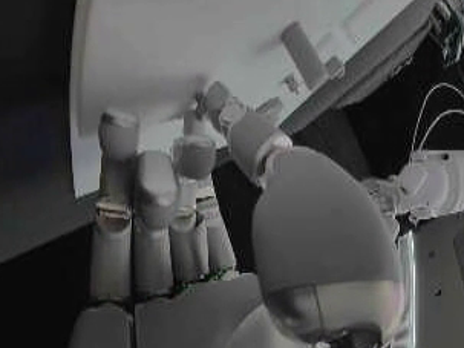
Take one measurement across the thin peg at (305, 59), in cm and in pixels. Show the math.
True size ≈ 3.8 cm
Endpoints: (287, 26), (319, 83)
Size in the image = √((319 − 287)² + (83 − 26)²) = 65 px
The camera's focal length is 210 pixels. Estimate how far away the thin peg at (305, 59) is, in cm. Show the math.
Distance from the camera = focal length × true size / size in the image = 210 × 3.8 / 65 = 12.3 cm
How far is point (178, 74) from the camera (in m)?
0.110
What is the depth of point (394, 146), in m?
2.775
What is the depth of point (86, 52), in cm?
6.3
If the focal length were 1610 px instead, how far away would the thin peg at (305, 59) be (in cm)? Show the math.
Distance from the camera = focal length × true size / size in the image = 1610 × 3.8 / 65 = 94.1 cm
